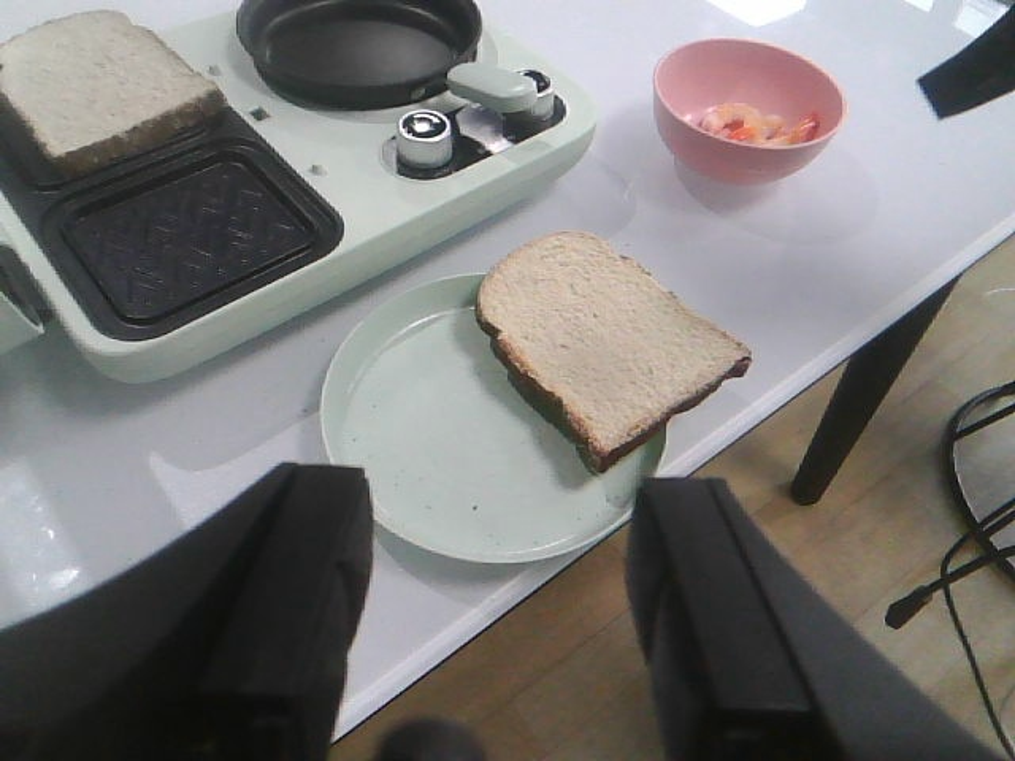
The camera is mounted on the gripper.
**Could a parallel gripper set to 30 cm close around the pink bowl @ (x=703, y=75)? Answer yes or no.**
Yes

